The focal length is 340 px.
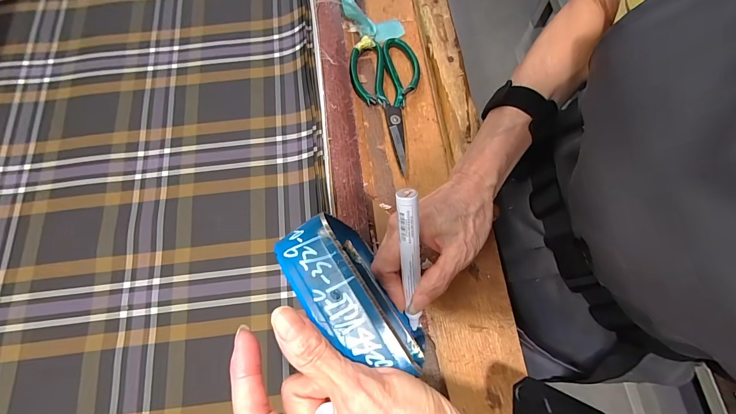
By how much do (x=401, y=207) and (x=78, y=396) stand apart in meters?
0.318

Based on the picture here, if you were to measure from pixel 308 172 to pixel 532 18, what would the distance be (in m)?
1.540

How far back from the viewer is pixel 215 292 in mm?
310

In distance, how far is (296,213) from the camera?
33.4 cm

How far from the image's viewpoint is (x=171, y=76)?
0.381 m

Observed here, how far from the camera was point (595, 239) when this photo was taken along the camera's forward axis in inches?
9.51

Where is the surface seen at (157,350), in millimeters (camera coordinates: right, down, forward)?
(-185, 126, 296)

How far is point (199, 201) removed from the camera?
33.6cm

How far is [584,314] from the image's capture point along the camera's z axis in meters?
0.327

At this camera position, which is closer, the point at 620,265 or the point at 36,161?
the point at 620,265

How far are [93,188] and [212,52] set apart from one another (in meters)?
0.193

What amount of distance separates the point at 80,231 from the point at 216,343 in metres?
0.178

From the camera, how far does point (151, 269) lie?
316mm

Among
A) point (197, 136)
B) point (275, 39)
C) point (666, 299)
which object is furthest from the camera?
point (275, 39)

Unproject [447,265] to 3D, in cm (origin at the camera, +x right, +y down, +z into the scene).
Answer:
(6.1, 4.4, 25.8)

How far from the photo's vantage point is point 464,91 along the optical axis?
0.365m

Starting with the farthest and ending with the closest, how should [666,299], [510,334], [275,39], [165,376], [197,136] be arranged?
[275,39]
[197,136]
[510,334]
[165,376]
[666,299]

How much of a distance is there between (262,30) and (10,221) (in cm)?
32.5

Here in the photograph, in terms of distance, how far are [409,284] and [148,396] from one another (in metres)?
0.241

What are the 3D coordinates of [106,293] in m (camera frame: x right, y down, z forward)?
(-0.242, 0.080, 0.311)

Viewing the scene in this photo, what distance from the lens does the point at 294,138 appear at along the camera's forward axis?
0.357 m

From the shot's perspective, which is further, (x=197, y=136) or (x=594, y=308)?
(x=197, y=136)
